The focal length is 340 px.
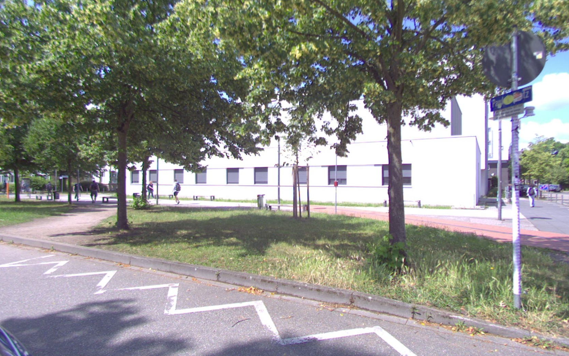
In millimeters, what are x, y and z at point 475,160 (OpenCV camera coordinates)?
(11968, -1053, 21368)

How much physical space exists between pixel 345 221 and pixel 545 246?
5963 millimetres

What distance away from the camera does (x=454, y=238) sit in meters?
8.19

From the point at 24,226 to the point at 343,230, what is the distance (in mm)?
9945

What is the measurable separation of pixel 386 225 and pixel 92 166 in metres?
18.2

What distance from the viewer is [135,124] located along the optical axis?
1085cm

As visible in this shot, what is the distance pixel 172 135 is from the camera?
1127cm

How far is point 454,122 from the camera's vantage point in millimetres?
5444

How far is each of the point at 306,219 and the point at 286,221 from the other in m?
1.02

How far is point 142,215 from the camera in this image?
597 inches

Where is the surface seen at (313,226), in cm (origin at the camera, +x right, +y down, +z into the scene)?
(92, 150, 1100)

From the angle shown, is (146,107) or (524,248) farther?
(146,107)

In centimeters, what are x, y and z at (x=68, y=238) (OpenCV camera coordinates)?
(-506, 138, 801)

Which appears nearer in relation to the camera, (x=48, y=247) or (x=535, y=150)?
(x=48, y=247)

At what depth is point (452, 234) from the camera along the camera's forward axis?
8989mm

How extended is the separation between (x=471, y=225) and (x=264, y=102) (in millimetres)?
8602

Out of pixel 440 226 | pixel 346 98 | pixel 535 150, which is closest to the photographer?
pixel 346 98

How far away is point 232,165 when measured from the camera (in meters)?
31.5

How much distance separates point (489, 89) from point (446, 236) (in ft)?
14.7

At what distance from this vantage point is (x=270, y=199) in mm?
29018

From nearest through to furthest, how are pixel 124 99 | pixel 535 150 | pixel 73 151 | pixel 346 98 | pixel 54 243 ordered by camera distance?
1. pixel 346 98
2. pixel 54 243
3. pixel 124 99
4. pixel 73 151
5. pixel 535 150

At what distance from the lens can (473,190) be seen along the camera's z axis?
21.4 meters

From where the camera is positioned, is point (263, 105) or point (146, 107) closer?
point (263, 105)
